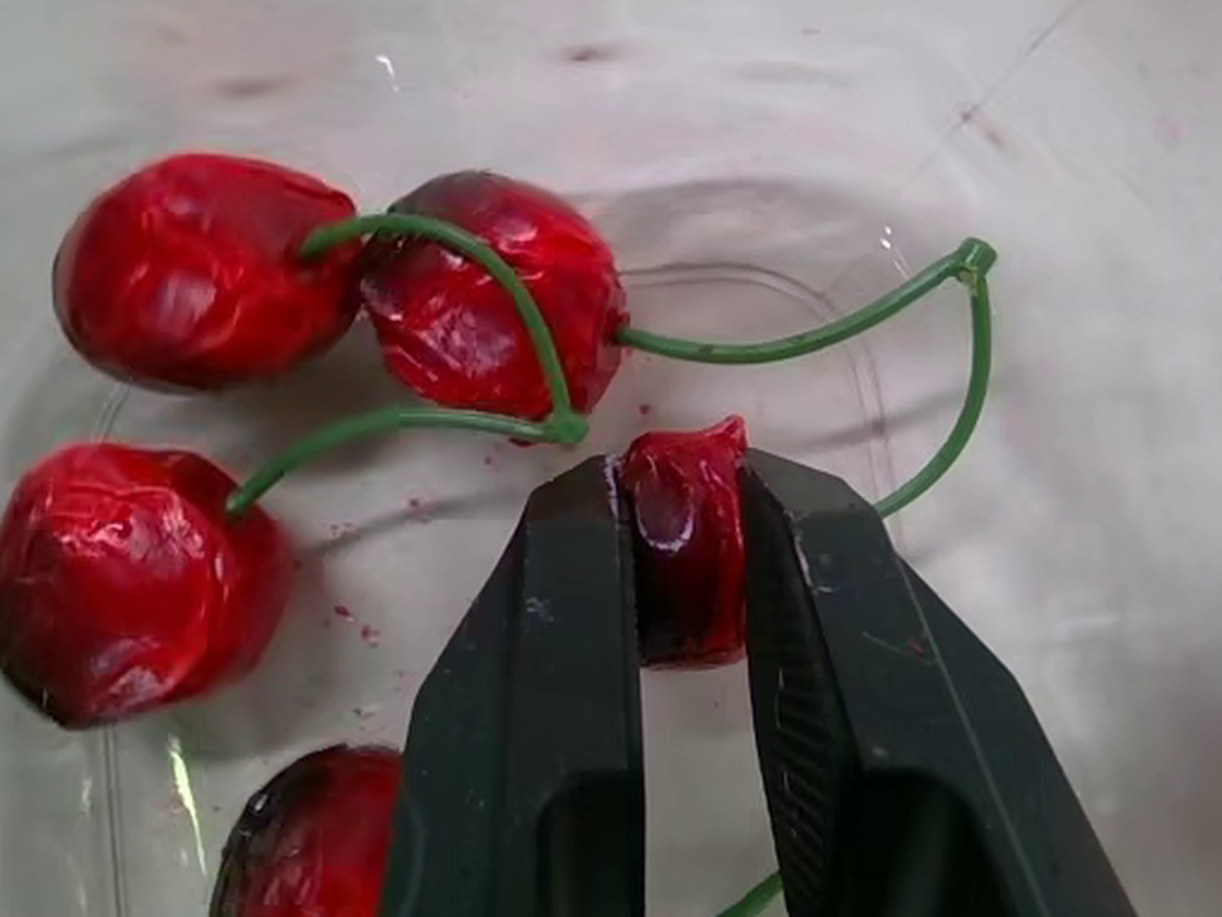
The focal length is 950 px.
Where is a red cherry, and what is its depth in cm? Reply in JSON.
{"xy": [123, 598], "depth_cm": 9.7}
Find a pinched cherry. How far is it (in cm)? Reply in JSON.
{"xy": [299, 874], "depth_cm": 9.4}
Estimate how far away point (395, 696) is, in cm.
11.6
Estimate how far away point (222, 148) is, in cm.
12.6
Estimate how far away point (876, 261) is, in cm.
12.3
